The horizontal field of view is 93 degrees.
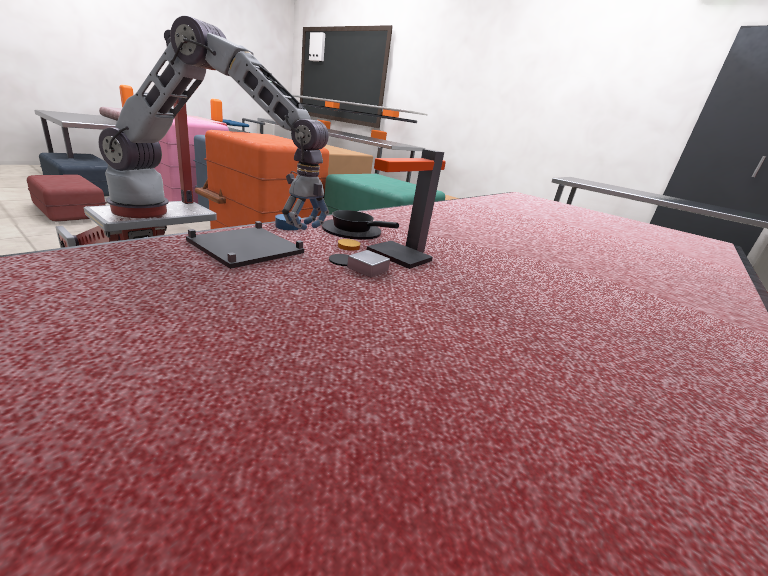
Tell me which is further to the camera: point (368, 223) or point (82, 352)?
point (368, 223)

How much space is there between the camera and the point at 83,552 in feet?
1.108

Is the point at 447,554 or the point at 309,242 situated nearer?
the point at 447,554

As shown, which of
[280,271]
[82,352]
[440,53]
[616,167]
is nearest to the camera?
[82,352]

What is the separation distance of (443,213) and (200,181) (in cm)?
326.6

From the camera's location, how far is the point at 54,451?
422 millimetres

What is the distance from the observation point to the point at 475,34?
5097mm

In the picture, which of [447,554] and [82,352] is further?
[82,352]

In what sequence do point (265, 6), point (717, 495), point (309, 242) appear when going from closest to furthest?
1. point (717, 495)
2. point (309, 242)
3. point (265, 6)

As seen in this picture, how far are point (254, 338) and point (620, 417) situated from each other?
0.665m

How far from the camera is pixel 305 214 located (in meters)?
3.107

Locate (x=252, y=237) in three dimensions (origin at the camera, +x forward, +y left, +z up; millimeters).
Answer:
(1125, 408, 157)

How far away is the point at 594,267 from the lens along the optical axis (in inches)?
55.95

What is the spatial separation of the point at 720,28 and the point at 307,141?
196.71 inches

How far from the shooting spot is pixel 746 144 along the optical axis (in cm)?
368.7

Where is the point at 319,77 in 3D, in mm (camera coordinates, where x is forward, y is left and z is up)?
(7011, 1248, 4072)

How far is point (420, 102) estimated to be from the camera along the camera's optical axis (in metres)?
5.876

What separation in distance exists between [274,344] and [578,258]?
4.367ft

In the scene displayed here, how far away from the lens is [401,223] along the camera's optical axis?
160.5cm

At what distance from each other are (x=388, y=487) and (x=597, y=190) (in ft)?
12.599

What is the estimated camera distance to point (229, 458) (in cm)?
44.7

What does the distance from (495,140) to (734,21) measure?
2544 millimetres

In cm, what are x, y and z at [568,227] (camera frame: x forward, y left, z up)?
(206.9, -105.3, 34.5)
